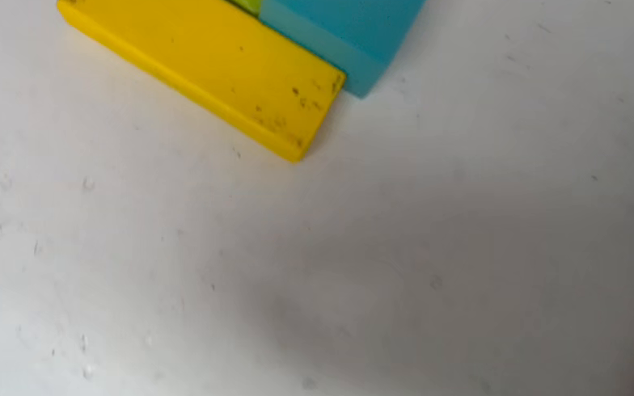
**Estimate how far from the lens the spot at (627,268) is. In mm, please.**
About 196 mm

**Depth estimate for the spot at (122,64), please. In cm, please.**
About 17.4 cm

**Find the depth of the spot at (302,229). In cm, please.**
About 17.9 cm

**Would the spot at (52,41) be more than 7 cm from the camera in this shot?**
Yes

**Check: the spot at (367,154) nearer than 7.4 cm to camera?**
No

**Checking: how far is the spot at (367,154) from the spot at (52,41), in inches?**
About 4.4 in

